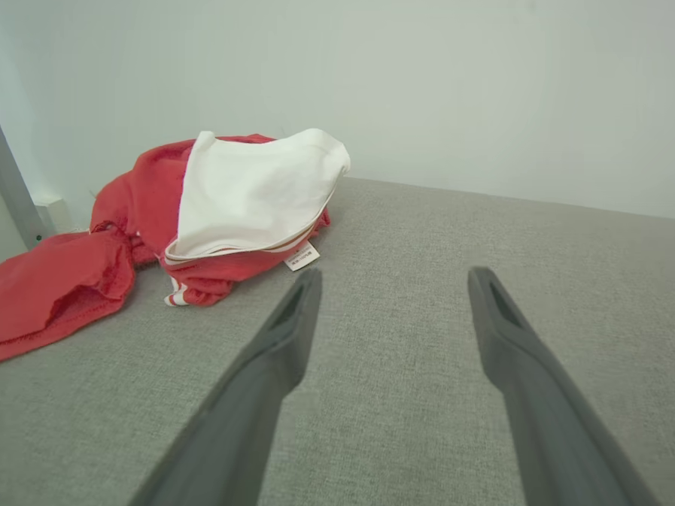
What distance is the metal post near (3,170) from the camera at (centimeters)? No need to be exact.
83
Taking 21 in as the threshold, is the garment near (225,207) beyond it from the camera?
no
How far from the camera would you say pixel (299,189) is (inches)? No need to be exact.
12
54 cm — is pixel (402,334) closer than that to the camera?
yes
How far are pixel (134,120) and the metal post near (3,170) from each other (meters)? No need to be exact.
0.31
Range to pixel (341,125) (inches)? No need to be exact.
27
